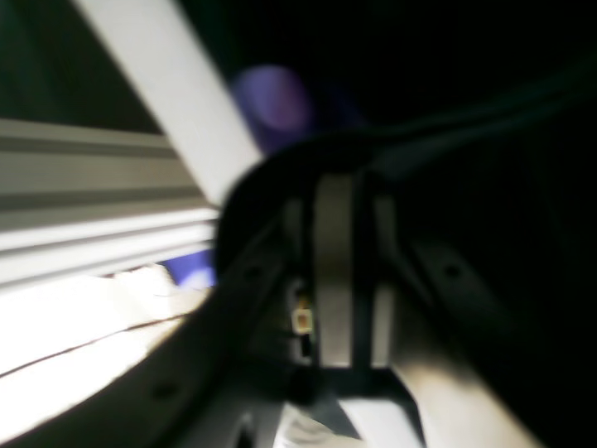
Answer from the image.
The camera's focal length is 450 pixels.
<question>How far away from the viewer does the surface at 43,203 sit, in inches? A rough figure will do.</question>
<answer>8 inches</answer>
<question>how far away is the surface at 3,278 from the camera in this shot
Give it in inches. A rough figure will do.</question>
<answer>8 inches</answer>
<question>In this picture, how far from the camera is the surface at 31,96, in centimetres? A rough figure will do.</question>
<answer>65 centimetres</answer>
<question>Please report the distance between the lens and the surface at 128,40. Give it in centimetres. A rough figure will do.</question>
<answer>23 centimetres</answer>
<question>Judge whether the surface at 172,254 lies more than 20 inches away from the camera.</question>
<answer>No</answer>
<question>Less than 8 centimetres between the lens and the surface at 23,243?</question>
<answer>No</answer>
